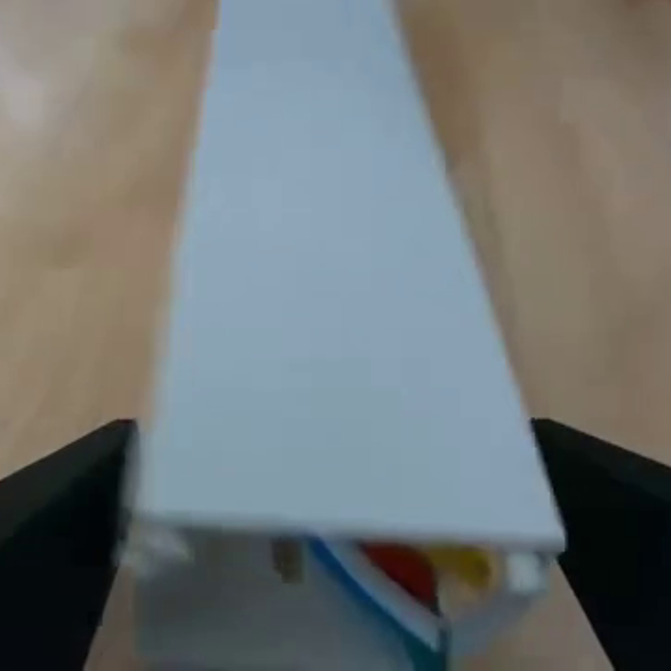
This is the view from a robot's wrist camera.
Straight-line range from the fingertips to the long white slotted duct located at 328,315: 3 centimetres.
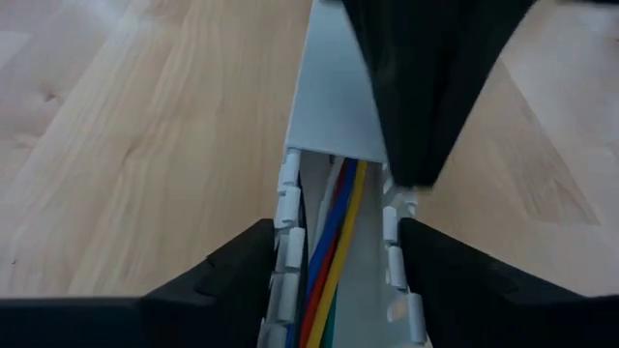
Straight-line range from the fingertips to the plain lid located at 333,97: 5 centimetres.
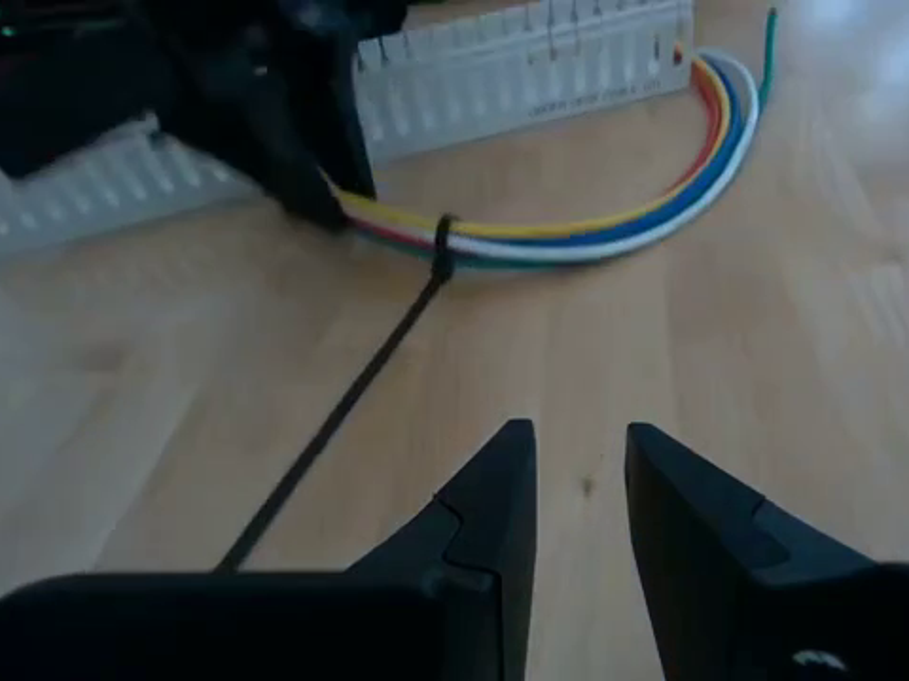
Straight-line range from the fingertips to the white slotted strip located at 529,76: 27 centimetres.
